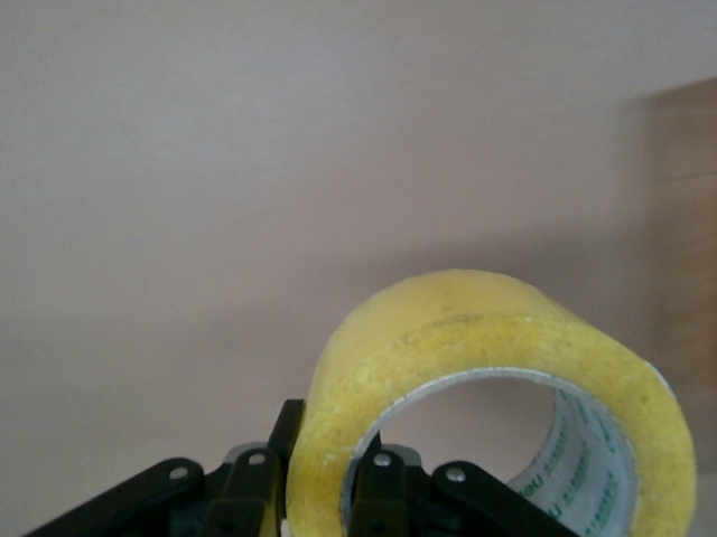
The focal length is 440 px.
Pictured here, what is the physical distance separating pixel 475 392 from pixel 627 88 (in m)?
0.231

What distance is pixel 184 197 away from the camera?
30.4 cm

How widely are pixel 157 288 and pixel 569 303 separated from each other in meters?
0.300

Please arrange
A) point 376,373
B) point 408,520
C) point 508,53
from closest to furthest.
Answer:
point 408,520 → point 376,373 → point 508,53

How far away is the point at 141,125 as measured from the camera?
29.4 cm

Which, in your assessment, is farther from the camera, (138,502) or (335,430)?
(335,430)

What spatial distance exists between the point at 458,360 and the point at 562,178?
0.224 m

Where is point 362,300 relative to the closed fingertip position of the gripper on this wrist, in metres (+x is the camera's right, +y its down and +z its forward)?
(0.012, -0.038, 0.150)

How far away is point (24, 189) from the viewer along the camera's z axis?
306 millimetres

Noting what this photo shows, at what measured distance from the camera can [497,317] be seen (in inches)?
4.47

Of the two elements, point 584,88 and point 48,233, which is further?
point 48,233

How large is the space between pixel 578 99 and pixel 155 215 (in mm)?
298

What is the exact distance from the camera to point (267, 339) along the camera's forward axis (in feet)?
1.063

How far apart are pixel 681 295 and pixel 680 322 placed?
0.020 meters

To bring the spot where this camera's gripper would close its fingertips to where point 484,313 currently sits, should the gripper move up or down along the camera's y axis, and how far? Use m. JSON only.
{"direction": "up", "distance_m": 0.048}

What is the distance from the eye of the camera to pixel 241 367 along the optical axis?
0.329 meters

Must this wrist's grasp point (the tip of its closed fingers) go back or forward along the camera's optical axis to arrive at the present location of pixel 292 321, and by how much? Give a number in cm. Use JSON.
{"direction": "forward", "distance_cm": 15.6}

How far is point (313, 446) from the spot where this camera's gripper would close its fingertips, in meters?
0.043

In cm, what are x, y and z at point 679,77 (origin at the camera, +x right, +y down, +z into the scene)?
(20.3, -12.3, 27.3)

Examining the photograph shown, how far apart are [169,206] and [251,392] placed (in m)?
0.151

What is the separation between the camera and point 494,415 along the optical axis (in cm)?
32.9

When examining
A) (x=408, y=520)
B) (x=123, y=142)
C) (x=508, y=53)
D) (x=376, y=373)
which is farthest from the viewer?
(x=123, y=142)

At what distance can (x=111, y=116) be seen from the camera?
29.3 centimetres

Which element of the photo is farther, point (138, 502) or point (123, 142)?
point (123, 142)

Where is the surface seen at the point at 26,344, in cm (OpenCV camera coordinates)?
(-25.8, 5.7, 33.1)

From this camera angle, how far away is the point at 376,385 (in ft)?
0.386

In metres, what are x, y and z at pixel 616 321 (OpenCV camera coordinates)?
(0.184, 0.037, 0.309)
